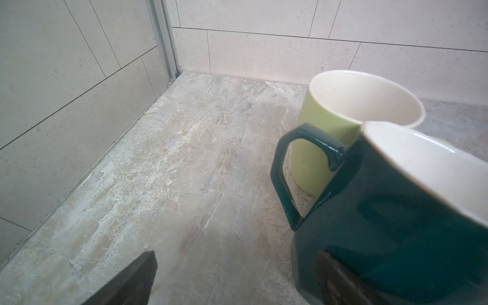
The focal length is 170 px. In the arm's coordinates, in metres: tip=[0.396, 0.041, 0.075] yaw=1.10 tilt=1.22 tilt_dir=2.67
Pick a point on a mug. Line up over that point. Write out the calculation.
Mug: at (348, 97)
Going straight down, the gripper lands at: (236, 281)
Gap right in the image ≈ 0.108 m
Gap up in the image ≈ 0.126 m
Image right, in the arm's axes = (cos(yaw), sin(yaw)) = (cos(1.10), sin(1.10)) = (0.454, 0.891)
Image up, in the arm's axes = (-sin(yaw), cos(yaw)) = (-0.891, 0.454)
Move = gap right · image right + gap up · image up = 0.108 · (0.454, 0.891) + 0.126 · (-0.891, 0.454) = (-0.063, 0.153) m
Target = tip + move = (0.396, 0.041) + (-0.063, 0.153) = (0.333, 0.194) m
Distance to move = √((-0.063)² + 0.153²) = 0.165 m
Already lined up (within 0.02 m)? 0.165 ≥ 0.02, so no
